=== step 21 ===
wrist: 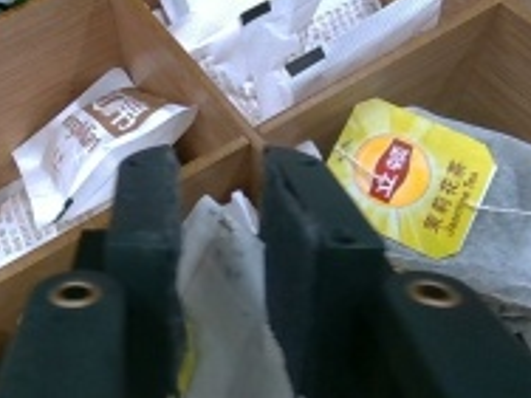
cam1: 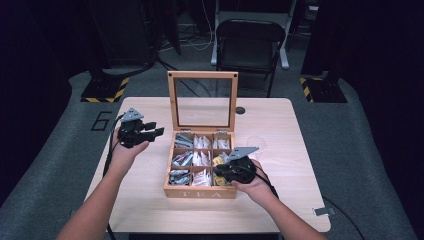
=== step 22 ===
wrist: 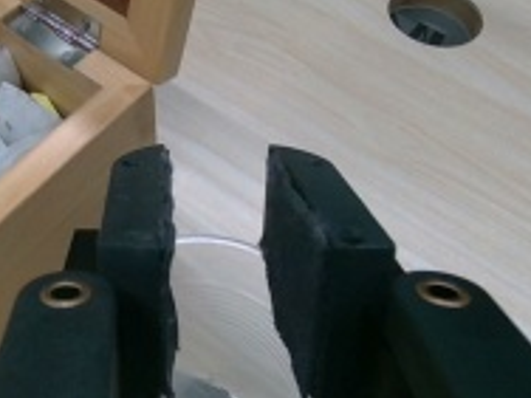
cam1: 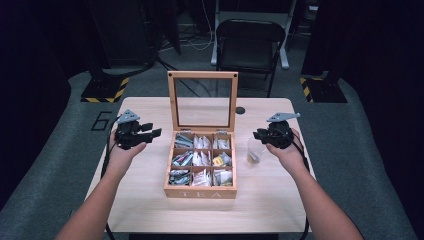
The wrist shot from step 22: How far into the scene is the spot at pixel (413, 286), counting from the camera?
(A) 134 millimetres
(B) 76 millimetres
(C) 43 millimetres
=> B
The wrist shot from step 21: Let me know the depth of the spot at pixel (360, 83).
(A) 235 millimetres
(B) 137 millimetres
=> B
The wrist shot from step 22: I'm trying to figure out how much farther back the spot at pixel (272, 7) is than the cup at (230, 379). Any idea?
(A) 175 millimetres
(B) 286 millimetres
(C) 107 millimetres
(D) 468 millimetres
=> C
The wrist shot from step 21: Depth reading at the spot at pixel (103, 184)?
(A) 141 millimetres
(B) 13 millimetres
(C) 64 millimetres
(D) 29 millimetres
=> A
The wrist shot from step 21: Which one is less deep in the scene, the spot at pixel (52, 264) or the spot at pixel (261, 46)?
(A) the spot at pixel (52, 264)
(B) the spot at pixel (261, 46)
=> A
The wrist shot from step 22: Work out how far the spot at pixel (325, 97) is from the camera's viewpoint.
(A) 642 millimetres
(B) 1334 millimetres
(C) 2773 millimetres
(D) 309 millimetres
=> D
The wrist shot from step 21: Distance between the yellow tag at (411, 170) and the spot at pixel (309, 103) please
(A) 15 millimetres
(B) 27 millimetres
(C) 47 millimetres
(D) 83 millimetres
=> B
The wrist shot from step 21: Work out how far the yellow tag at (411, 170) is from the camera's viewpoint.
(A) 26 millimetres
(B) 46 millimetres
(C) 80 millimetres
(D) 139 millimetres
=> D
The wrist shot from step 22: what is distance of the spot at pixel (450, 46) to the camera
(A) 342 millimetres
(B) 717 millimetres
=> A
